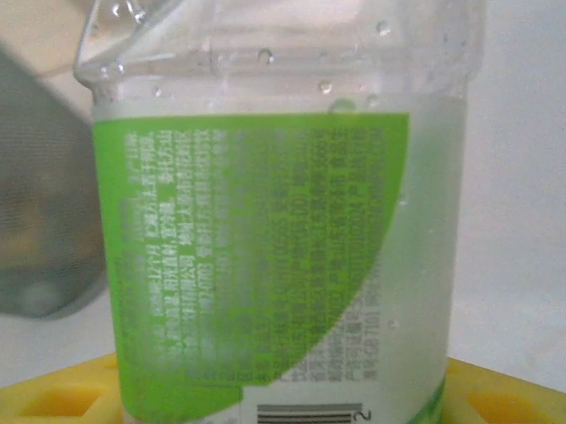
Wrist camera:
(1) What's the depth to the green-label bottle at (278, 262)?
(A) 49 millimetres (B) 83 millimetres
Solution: (A) 49 millimetres
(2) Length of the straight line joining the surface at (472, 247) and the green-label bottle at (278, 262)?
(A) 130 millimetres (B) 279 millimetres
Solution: (B) 279 millimetres
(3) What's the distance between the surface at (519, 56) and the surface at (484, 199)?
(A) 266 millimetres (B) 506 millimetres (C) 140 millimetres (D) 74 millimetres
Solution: (C) 140 millimetres
